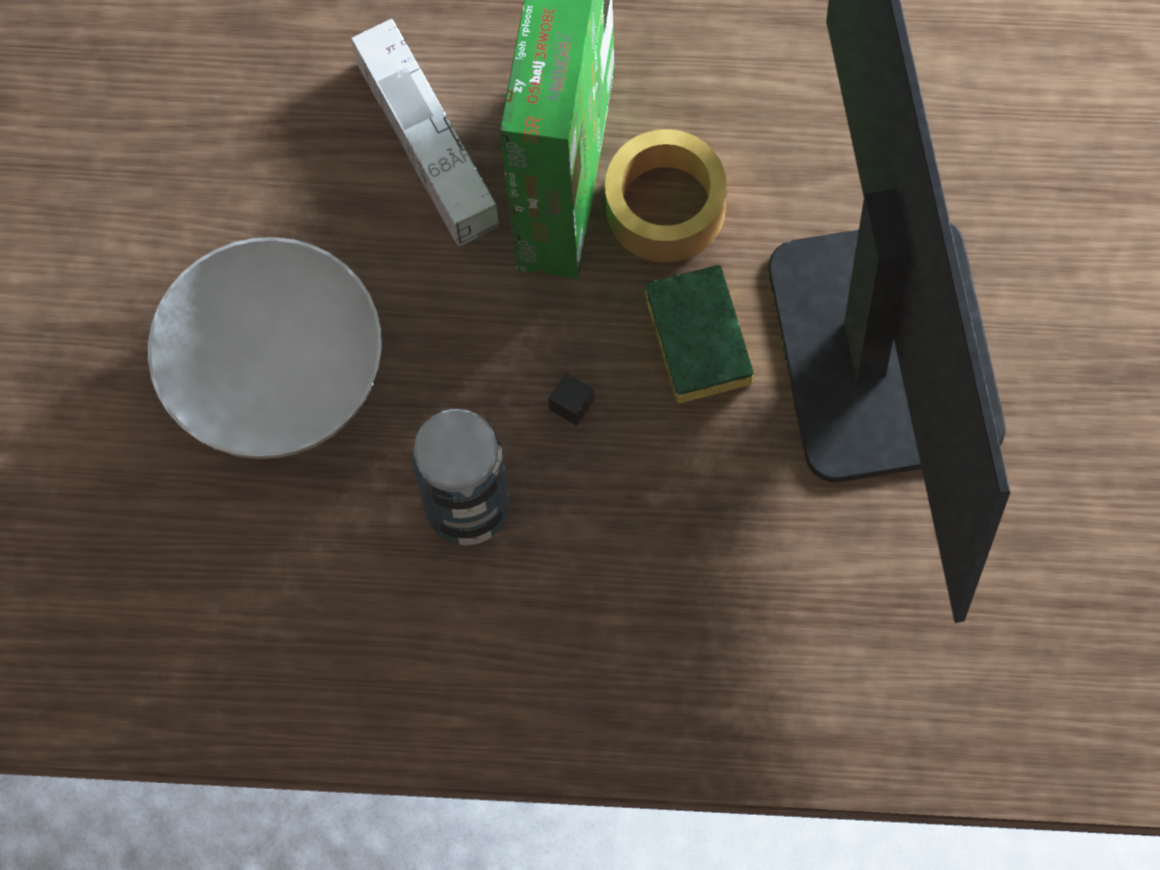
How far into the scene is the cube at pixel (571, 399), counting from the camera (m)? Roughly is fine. The cube at pixel (571, 399) sits about 2.5m away.
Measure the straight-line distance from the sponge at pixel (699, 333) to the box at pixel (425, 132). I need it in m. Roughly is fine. I get 0.3m.
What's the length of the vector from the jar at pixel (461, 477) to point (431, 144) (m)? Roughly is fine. Somewhere around 0.4m.
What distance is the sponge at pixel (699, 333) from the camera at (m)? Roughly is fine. It's about 2.5m away.
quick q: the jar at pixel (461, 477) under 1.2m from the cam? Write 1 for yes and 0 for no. 0
